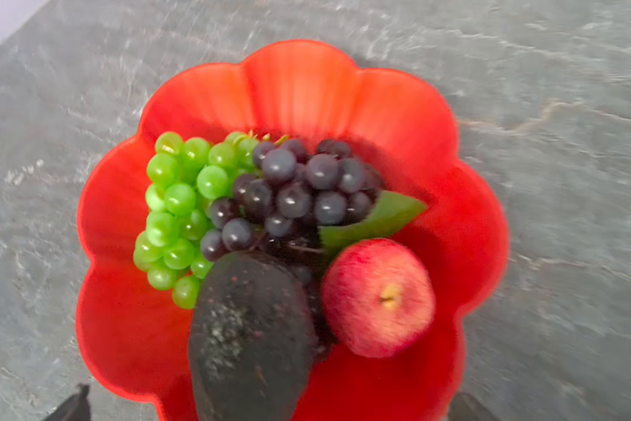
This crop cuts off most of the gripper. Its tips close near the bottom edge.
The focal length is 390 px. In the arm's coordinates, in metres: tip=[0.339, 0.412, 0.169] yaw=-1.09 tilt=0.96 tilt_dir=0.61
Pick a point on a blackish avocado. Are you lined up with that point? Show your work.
Blackish avocado: pixel (249, 360)
Going straight down, the gripper lands at: (298, 412)
Gap right in the picture ≈ -0.017 m
Gap up in the picture ≈ 0.018 m
Picture right, in the arm's axes = (cos(yaw), sin(yaw)) = (cos(-1.09), sin(-1.09)) = (0.462, -0.887)
Picture up, in the arm's axes = (-sin(yaw), cos(yaw)) = (0.887, 0.462)
Move = gap right × picture right + gap up × picture up = -0.017 × (0.462, -0.887) + 0.018 × (0.887, 0.462) = (0.008, 0.023) m
New position = tip + move = (0.339, 0.412) + (0.008, 0.023) = (0.347, 0.435) m
Distance to move = √(0.008² + 0.023²) = 0.024 m
Lined up (within 0.02 m)? 0.024 ≥ 0.02, so no
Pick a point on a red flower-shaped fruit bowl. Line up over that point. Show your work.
Red flower-shaped fruit bowl: pixel (296, 86)
Going straight down, the gripper lands at: (298, 412)
Gap right in the picture ≈ 0.004 m
Gap up in the picture ≈ 0.203 m
Picture right, in the arm's axes = (cos(yaw), sin(yaw)) = (cos(-1.09), sin(-1.09)) = (0.462, -0.887)
Picture up, in the arm's axes = (-sin(yaw), cos(yaw)) = (0.887, 0.462)
Move = gap right × picture right + gap up × picture up = 0.004 × (0.462, -0.887) + 0.203 × (0.887, 0.462) = (0.182, 0.090) m
New position = tip + move = (0.339, 0.412) + (0.182, 0.090) = (0.521, 0.502) m
Distance to move = √(0.182² + 0.090²) = 0.203 m
Lined up to begin with (within 0.02 m)? 0.203 ≥ 0.02, so no
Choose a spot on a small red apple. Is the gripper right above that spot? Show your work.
Small red apple: pixel (377, 295)
Going straight down, the gripper lands at: (298, 412)
Gap right in the picture ≈ 0.040 m
Gap up in the picture ≈ 0.047 m
Picture right, in the arm's axes = (cos(yaw), sin(yaw)) = (cos(-1.09), sin(-1.09)) = (0.462, -0.887)
Picture up, in the arm's axes = (-sin(yaw), cos(yaw)) = (0.887, 0.462)
Move = gap right × picture right + gap up × picture up = 0.040 × (0.462, -0.887) + 0.047 × (0.887, 0.462) = (0.060, -0.014) m
New position = tip + move = (0.339, 0.412) + (0.060, -0.014) = (0.399, 0.398) m
Distance to move = √(0.060² + (-0.014)²) = 0.062 m
Lined up (within 0.02 m)? 0.062 ≥ 0.02, so no
